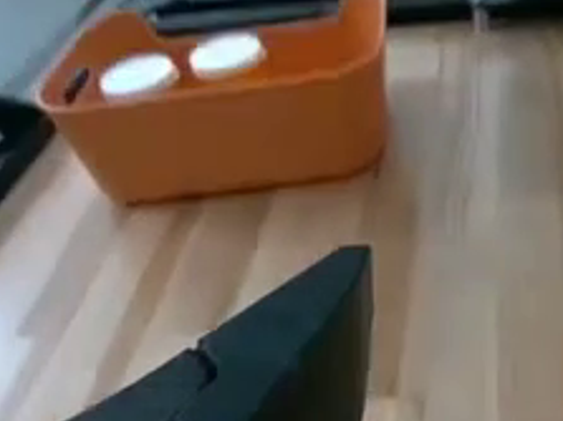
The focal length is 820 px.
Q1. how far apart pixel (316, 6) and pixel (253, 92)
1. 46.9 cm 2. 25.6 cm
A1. 2

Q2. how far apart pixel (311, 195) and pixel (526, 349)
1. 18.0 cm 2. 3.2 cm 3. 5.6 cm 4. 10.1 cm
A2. 1

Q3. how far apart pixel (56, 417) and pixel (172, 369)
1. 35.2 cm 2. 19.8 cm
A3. 1

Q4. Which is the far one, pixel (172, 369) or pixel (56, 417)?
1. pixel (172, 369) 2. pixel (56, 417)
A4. 2

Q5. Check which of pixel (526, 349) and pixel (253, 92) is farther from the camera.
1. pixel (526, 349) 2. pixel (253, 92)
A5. 2

